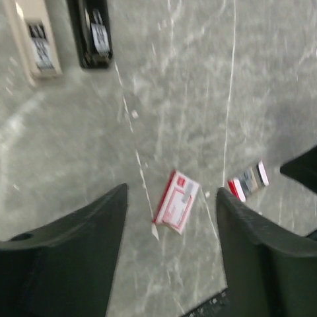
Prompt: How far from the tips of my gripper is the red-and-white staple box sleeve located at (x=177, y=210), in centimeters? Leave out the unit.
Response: 16.8

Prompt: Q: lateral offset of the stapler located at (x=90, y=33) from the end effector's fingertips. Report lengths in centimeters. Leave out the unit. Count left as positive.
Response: 8.4

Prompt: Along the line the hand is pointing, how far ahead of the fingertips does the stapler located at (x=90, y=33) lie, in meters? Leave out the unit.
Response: 0.168

